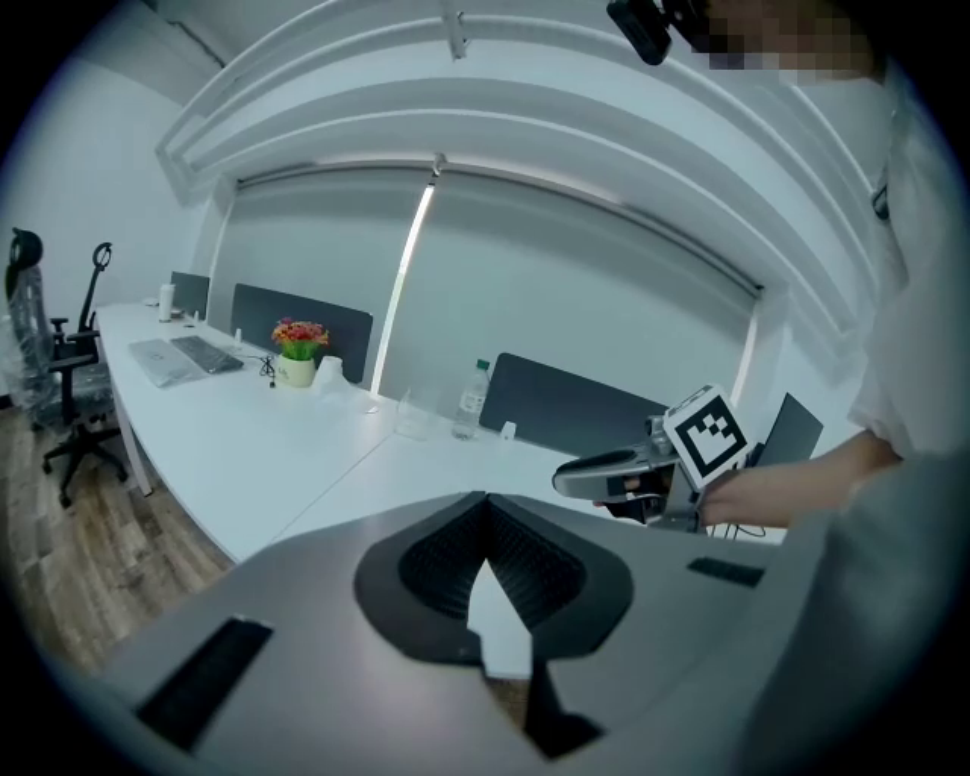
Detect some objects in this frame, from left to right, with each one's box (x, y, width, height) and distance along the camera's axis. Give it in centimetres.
- potted flower plant: [271, 318, 58, 70], 55.0 cm
- gray window blind: [380, 171, 375, 243], 86.2 cm
- clear plastic bottle: [452, 359, 38, 81], 57.2 cm
- dark gray desk divider: [480, 353, 187, 103], 65.9 cm

